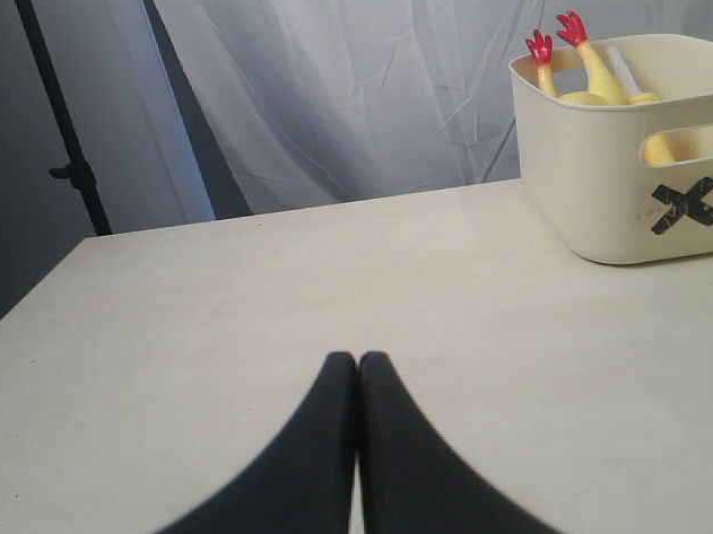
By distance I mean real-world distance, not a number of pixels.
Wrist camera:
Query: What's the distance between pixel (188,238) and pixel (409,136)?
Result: 37.0 cm
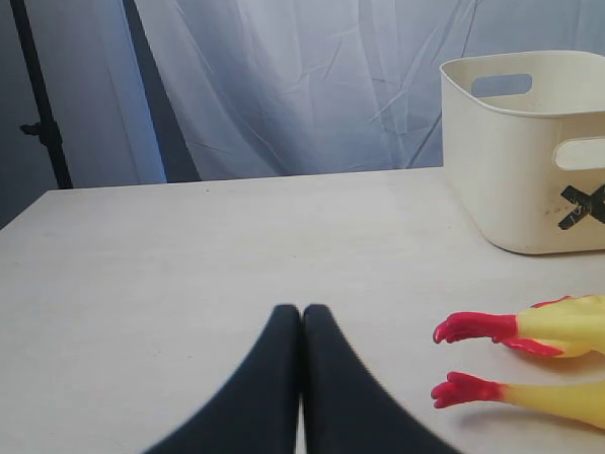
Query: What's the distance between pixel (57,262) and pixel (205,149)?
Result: 47.2 cm
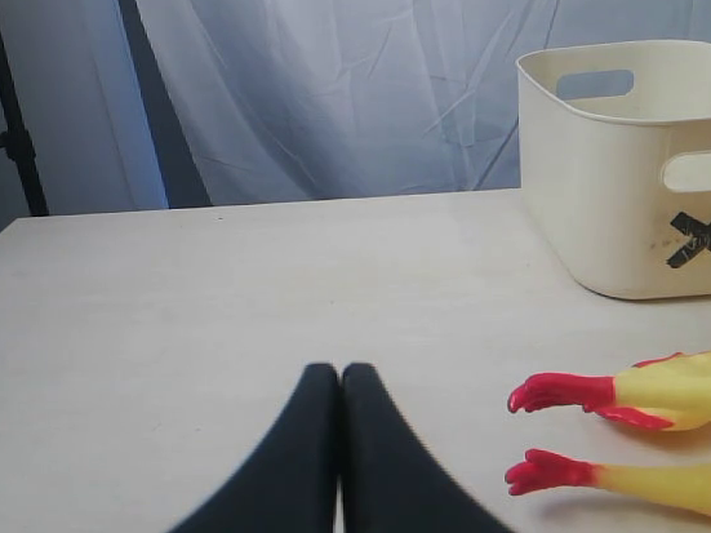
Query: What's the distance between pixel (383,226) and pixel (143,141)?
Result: 56.6 cm
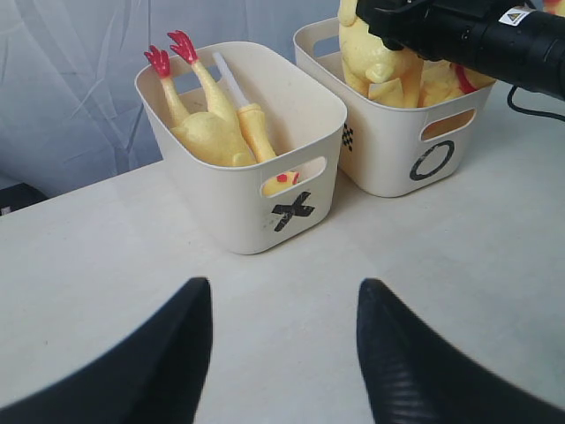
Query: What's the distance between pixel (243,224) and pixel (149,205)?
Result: 18.1 cm
